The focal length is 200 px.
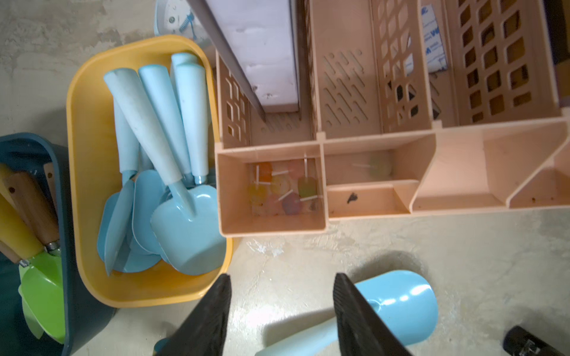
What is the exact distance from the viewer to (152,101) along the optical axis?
192mm

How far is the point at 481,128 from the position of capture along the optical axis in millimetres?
137

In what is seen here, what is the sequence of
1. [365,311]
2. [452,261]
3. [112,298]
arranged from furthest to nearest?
[452,261] → [112,298] → [365,311]

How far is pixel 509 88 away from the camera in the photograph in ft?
0.55

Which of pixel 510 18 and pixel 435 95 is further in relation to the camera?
pixel 435 95

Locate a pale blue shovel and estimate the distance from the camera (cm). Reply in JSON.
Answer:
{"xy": [397, 308], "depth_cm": 22.2}

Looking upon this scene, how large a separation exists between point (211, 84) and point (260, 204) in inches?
5.12

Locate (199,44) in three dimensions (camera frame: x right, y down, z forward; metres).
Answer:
(-0.097, -0.145, 0.236)

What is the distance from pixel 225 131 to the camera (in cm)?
17.2

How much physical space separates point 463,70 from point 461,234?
6.53 inches

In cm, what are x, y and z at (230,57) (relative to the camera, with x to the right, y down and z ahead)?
(-3.4, -7.3, 13.2)

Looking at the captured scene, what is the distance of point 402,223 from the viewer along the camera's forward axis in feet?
0.76

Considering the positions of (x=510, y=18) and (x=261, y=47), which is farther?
(x=510, y=18)

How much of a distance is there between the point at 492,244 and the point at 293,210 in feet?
0.72

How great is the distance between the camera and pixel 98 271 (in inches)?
8.17

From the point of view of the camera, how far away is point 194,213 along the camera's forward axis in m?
0.22

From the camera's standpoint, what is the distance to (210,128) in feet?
0.73

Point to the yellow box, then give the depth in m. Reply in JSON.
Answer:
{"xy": [80, 154], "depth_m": 0.214}

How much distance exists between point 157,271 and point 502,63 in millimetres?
392

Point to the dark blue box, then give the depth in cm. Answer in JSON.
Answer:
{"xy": [69, 246], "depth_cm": 20.8}
